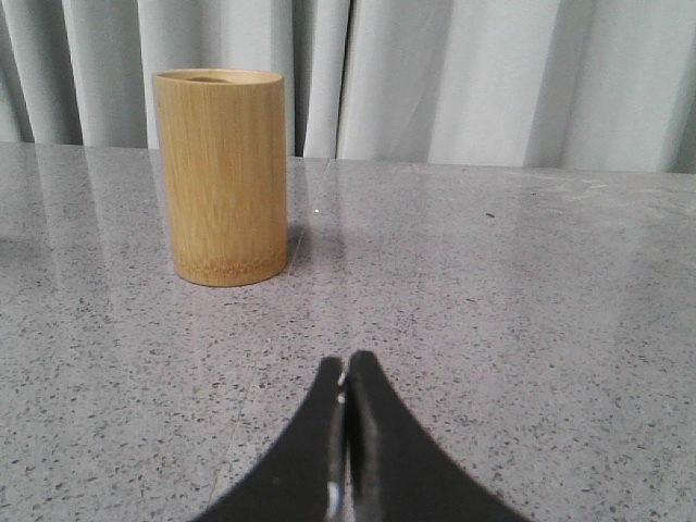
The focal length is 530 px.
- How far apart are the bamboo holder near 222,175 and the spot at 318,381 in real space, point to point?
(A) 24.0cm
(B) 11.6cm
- (A)
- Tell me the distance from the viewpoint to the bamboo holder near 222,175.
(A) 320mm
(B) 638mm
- (A)
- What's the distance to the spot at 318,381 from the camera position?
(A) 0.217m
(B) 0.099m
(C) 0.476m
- (B)
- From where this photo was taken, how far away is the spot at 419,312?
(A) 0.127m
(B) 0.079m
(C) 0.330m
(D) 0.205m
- (C)
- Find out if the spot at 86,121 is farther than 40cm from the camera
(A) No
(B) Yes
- (B)
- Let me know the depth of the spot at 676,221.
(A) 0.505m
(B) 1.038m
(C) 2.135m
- (A)
